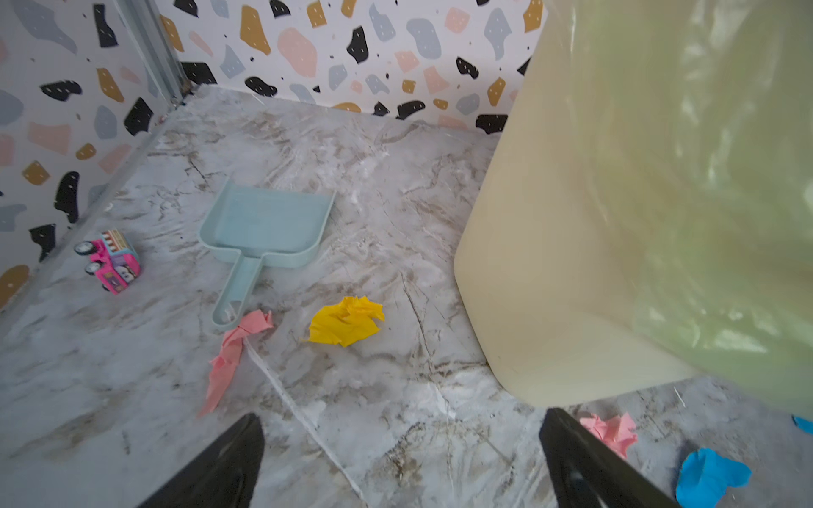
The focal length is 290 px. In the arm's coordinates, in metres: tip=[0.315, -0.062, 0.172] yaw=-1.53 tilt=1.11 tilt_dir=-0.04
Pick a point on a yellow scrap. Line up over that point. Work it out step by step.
Yellow scrap: pixel (345, 325)
Spot straight below the gripper: (368, 469)
Gap right in the image ~ -0.028 m
Gap up in the image ~ 0.104 m
Image right, in the arm's axes = (cos(yaw), sin(yaw)) = (cos(-1.53), sin(-1.53)) = (0.041, -0.999)
Image up, in the arm's axes = (-sin(yaw), cos(yaw)) = (0.999, 0.041)
Move = gap right * image right + gap up * image up = -0.028 * (0.041, -0.999) + 0.104 * (0.999, 0.041) = (0.103, 0.032) m
New position = tip + move = (0.315, -0.062) + (0.103, 0.032) = (0.418, -0.030) m
Length of the move = sqrt(0.103**2 + 0.032**2) = 0.108 m
Lined up before the move (within 0.02 m)? 0.108 >= 0.02, so no
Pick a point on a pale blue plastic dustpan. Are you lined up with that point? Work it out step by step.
Pale blue plastic dustpan: pixel (264, 225)
Spot straight below the gripper: (368, 469)
Gap right in the image ~ -0.131 m
Gap up in the image ~ 0.218 m
Image right, in the arm's axes = (cos(yaw), sin(yaw)) = (cos(-1.53), sin(-1.53)) = (0.041, -0.999)
Image up, in the arm's axes = (-sin(yaw), cos(yaw)) = (0.999, 0.041)
Move = gap right * image right + gap up * image up = -0.131 * (0.041, -0.999) + 0.218 * (0.999, 0.041) = (0.212, 0.140) m
New position = tip + move = (0.315, -0.062) + (0.212, 0.140) = (0.527, 0.078) m
Length of the move = sqrt(0.212**2 + 0.140**2) = 0.254 m
Lined up (within 0.02 m)? 0.254 >= 0.02, so no
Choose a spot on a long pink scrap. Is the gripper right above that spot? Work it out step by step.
Long pink scrap: pixel (229, 356)
Spot straight below the gripper: (368, 469)
Gap right in the image ~ -0.120 m
Gap up in the image ~ 0.073 m
Image right, in the arm's axes = (cos(yaw), sin(yaw)) = (cos(-1.53), sin(-1.53)) = (0.041, -0.999)
Image up, in the arm's axes = (-sin(yaw), cos(yaw)) = (0.999, 0.041)
Move = gap right * image right + gap up * image up = -0.120 * (0.041, -0.999) + 0.073 * (0.999, 0.041) = (0.068, 0.123) m
New position = tip + move = (0.315, -0.062) + (0.068, 0.123) = (0.383, 0.061) m
Length of the move = sqrt(0.068**2 + 0.123**2) = 0.141 m
Lined up (within 0.02 m)? 0.141 >= 0.02, so no
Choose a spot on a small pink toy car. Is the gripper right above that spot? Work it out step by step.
Small pink toy car: pixel (112, 261)
Spot straight below the gripper: (368, 469)
Gap right in the image ~ -0.234 m
Gap up in the image ~ 0.142 m
Image right, in the arm's axes = (cos(yaw), sin(yaw)) = (cos(-1.53), sin(-1.53)) = (0.041, -0.999)
Image up, in the arm's axes = (-sin(yaw), cos(yaw)) = (0.999, 0.041)
Move = gap right * image right + gap up * image up = -0.234 * (0.041, -0.999) + 0.142 * (0.999, 0.041) = (0.132, 0.240) m
New position = tip + move = (0.315, -0.062) + (0.132, 0.240) = (0.447, 0.178) m
Length of the move = sqrt(0.132**2 + 0.240**2) = 0.274 m
Lined up (within 0.02 m)? 0.274 >= 0.02, so no
